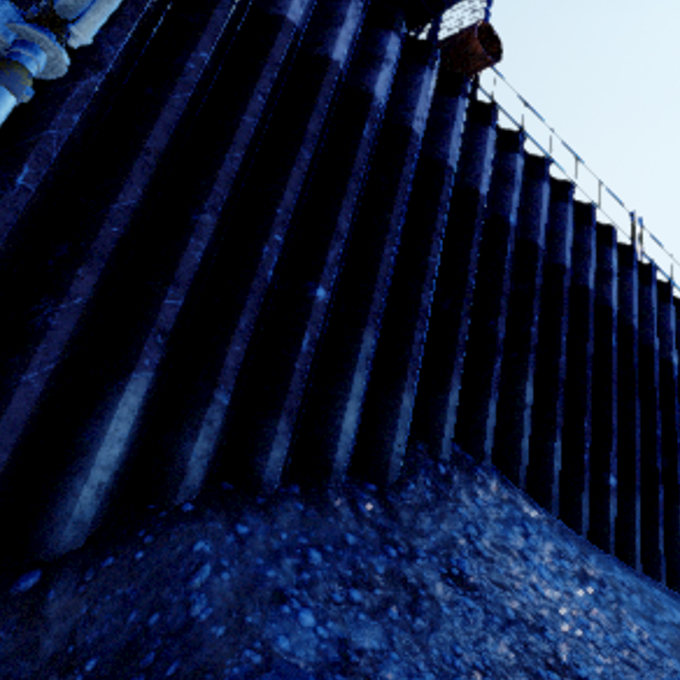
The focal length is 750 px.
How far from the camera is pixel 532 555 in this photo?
5.35 meters

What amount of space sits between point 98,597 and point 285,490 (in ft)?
4.41

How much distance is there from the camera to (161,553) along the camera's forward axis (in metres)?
4.09

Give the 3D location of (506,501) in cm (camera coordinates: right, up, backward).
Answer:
(133, -122, -590)

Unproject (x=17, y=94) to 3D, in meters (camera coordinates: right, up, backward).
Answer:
(-0.76, 0.61, -1.88)

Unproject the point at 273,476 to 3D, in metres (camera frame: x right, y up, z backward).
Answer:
(-0.36, -0.79, -4.88)

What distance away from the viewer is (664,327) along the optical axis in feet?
30.9

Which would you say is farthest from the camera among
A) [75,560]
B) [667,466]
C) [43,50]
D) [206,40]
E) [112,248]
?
[667,466]

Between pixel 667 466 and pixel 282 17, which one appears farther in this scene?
pixel 667 466

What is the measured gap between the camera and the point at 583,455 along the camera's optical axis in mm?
7288

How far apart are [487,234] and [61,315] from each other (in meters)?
4.31

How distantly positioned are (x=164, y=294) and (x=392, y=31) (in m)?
3.63

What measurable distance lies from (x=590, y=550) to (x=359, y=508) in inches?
97.1

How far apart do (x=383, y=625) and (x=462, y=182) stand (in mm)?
4381

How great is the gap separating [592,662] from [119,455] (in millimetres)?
2907

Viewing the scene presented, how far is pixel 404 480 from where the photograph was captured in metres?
5.54

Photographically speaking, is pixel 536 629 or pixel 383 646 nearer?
pixel 383 646

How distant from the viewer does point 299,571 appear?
421 centimetres

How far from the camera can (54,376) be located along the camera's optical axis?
13.7 feet

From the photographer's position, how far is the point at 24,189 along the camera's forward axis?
13.8 ft

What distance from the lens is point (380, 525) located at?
4.93 metres

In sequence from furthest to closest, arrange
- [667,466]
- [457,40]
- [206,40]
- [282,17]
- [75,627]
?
[667,466] > [457,40] > [282,17] > [206,40] > [75,627]

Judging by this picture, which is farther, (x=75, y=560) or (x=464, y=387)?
(x=464, y=387)
